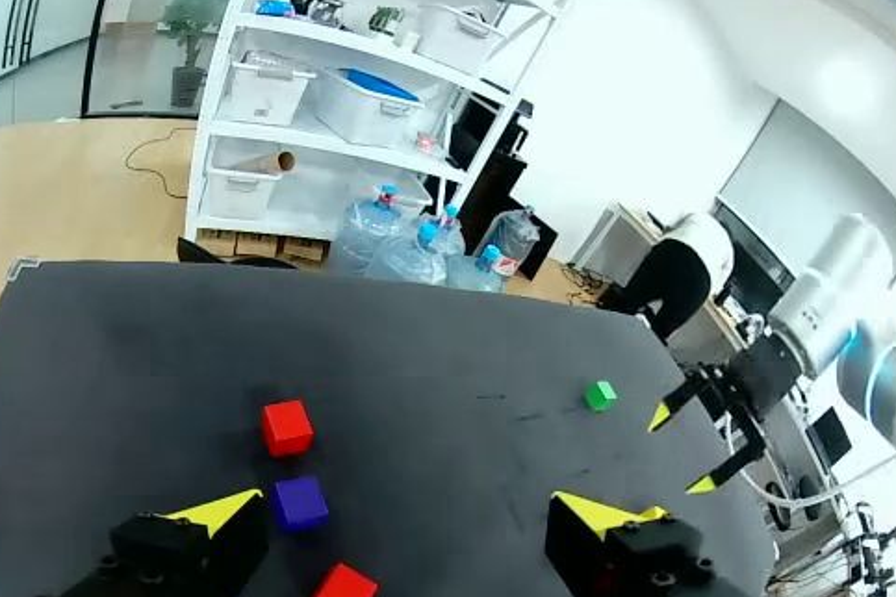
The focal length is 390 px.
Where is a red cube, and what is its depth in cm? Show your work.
Pixel: (286, 429)
Edge pixels: (282, 402), (292, 455)
Span in pixels = √((292 − 282)² + (455 − 402)²) = 54 px
Physical span ≈ 4.1 cm
Depth = focal length × physical span / span in pixels = 390 × 4.1 / 54 = 29.6 cm
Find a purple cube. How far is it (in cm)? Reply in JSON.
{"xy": [299, 505], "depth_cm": 23.7}
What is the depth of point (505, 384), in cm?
45.2
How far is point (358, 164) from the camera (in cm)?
173.6
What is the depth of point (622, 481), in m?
0.424
